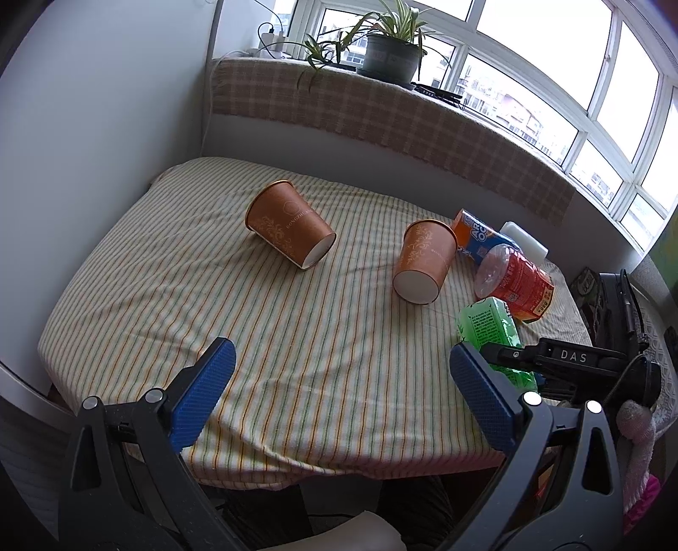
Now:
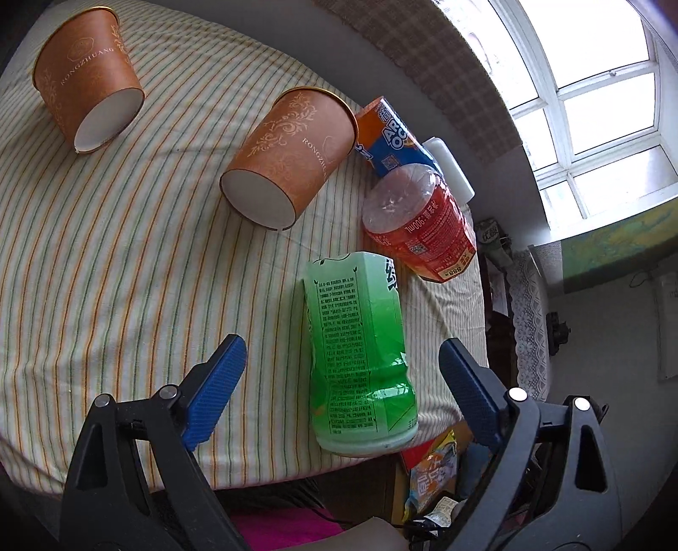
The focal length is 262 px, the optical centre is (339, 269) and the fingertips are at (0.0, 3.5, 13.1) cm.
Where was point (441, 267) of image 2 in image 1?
[533, 306]
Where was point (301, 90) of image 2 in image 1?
[419, 222]
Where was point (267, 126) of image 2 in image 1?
[410, 247]
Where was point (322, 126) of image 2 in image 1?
[438, 241]
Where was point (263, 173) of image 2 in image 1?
[419, 270]
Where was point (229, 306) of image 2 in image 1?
[410, 348]
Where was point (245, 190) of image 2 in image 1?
[408, 283]
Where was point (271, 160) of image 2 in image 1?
[420, 263]
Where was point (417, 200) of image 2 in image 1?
[502, 267]
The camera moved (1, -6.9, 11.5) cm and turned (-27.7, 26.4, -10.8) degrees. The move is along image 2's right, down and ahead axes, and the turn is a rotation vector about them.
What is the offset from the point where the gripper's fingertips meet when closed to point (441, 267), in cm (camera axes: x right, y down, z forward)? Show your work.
In image 1: (533, 306)
Lens distortion: too large to triangulate
Depth ~ 22.9 cm
Right of the camera ~ 9.4 cm
Down from the camera ~ -0.2 cm
From the fingertips = (right, down, depth) - fingertips = (9.4, -0.2, 22.9) - (0.0, 3.5, 13.1) = (9.4, -3.7, 9.8) cm
Is that point where the fingertips would close? no
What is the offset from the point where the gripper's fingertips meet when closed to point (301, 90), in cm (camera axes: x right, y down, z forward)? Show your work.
In image 1: (419, 222)
Lens distortion: too large to triangulate
Depth ~ 14.6 cm
Right of the camera ~ -2.6 cm
Down from the camera ~ -12.2 cm
From the fingertips = (right, down, depth) - fingertips = (-2.6, -12.2, 14.6) - (0.0, 3.5, 13.1) = (-2.6, -15.7, 1.5) cm
Is that point where the fingertips would close? no
